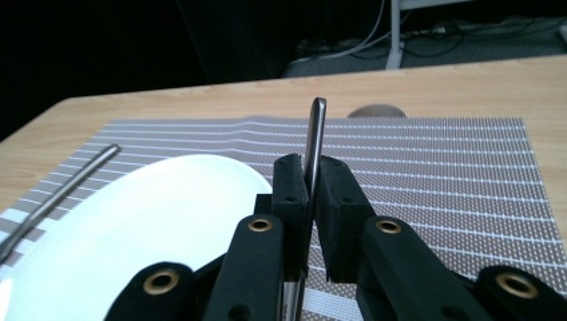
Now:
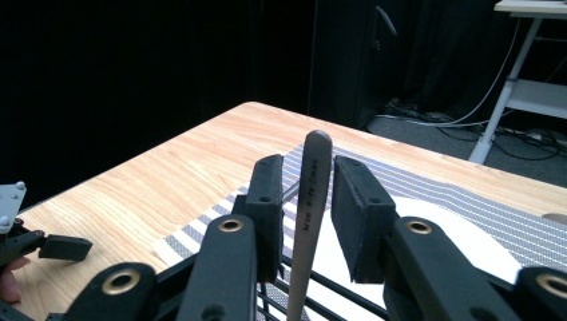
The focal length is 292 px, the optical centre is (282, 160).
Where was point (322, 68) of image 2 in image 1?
[204, 33]
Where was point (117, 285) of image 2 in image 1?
on the gripper
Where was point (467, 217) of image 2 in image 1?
[260, 151]
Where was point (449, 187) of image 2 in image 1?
[251, 120]
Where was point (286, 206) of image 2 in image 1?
[41, 225]
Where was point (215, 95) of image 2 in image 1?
hidden
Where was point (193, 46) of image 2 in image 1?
[43, 57]
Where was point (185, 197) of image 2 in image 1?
out of view
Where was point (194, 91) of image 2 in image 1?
hidden
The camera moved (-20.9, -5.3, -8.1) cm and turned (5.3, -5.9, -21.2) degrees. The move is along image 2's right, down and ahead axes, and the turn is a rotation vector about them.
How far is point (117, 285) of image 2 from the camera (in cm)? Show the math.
In image 1: it moves with the camera, so can't triangulate
Depth: about 5.5 cm
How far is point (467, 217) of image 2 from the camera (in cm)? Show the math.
In image 1: (260, 151)
Lens distortion: small
With the camera's turn undone = (260, 151) rotated by (-5.3, 5.9, 21.2) degrees = (289, 176)
Parallax in x = 289 - 467 = -178 px
Pixels from centre = 289 - 282 = 7 px
Depth = (focal length * move right - pixels from centre * move ahead) / parallax = (292 * (-20.9) - 7 * (-8.1)) / (-178) = (-6102.8 - (-56.7)) / (-178) = -6046.1 / (-178) = 34.0 cm
